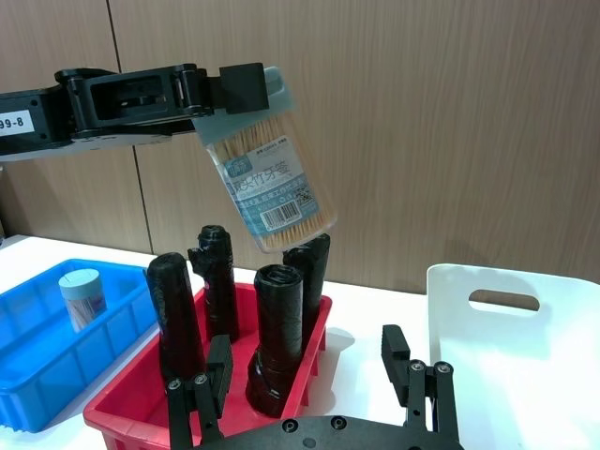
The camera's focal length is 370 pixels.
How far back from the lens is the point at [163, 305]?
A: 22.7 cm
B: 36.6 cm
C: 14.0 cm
B

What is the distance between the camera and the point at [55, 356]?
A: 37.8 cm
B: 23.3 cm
A

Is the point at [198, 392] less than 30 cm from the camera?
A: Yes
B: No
A

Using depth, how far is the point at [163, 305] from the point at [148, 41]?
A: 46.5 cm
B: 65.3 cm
A

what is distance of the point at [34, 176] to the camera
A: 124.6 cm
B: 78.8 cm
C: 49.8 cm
B

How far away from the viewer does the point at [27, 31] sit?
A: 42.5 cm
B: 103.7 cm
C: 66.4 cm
C

